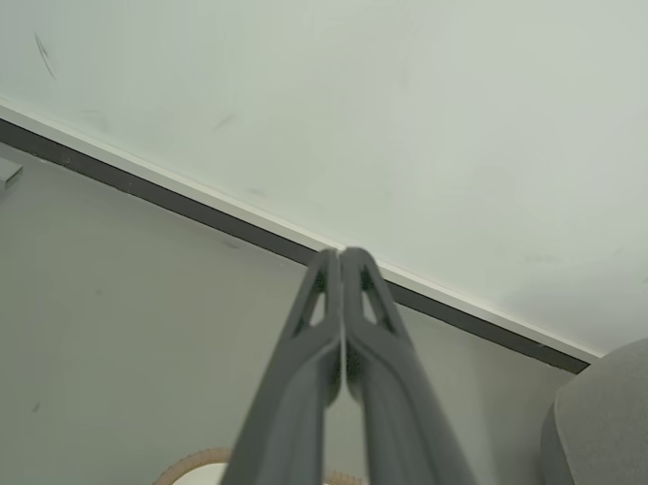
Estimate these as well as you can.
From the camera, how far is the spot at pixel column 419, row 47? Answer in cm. 61.1 centimeters
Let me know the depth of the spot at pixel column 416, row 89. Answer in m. 0.647 meters
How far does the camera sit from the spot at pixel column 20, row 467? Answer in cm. 46.0 centimeters
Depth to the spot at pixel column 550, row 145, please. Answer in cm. 67.9 centimeters
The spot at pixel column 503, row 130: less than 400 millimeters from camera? No
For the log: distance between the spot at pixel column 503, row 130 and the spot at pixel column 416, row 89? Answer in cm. 14.2 centimeters
